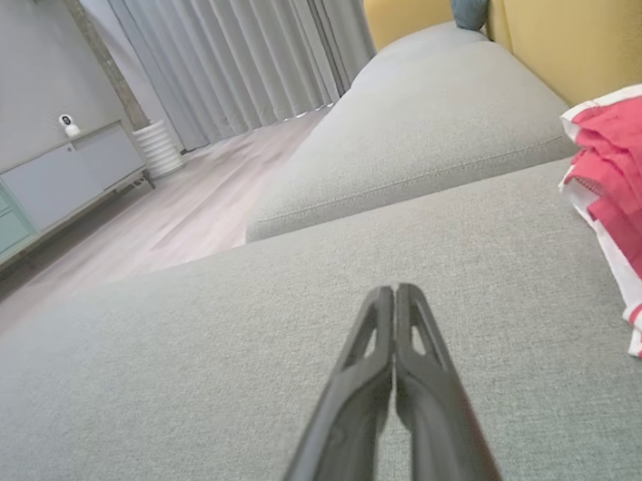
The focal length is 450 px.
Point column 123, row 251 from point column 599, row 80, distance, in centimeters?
207.7
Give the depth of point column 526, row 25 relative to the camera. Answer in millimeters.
1024
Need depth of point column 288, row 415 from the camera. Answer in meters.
0.240
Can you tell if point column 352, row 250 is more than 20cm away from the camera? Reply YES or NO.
YES
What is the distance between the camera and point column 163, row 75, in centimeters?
411.9
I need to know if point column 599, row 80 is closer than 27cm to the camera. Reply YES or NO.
NO
